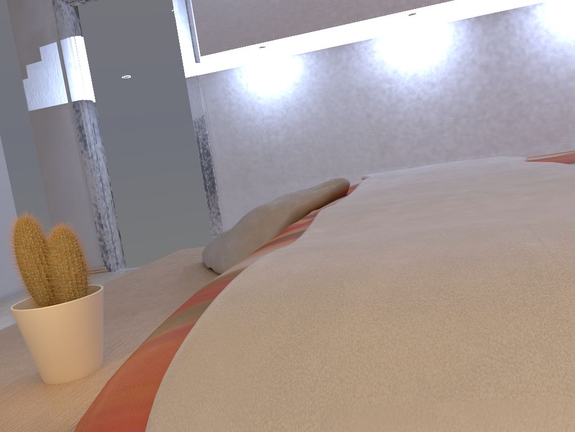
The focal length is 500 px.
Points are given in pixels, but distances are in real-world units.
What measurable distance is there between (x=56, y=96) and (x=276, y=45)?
1.76 metres

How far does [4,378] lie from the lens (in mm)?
864

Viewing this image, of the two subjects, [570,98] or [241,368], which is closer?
[241,368]

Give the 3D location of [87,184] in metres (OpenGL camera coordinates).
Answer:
(-1.52, 0.24, -3.79)

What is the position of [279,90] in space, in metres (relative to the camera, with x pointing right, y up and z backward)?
(-0.05, 0.84, -3.35)

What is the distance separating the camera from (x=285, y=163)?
3405mm

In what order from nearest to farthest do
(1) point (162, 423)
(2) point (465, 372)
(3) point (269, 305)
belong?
(2) point (465, 372) < (1) point (162, 423) < (3) point (269, 305)

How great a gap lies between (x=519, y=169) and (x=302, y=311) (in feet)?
2.99

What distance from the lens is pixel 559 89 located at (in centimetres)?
295

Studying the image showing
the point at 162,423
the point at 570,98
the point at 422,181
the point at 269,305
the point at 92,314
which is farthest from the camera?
the point at 570,98

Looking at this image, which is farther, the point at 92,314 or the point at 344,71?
the point at 344,71

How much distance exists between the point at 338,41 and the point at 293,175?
915 millimetres

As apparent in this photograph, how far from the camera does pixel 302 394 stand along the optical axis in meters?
0.31

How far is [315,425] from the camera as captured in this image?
293 mm

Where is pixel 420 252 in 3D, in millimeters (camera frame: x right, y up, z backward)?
(110, -30, -411)

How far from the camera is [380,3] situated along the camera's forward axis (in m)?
2.92

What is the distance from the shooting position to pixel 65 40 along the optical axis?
366cm

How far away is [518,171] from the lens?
1065 mm

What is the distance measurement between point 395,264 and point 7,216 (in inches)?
146

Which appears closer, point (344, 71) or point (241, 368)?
point (241, 368)

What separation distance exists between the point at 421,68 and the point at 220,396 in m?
3.11

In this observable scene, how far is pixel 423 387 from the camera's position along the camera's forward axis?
0.29m

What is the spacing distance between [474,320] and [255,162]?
3.19m
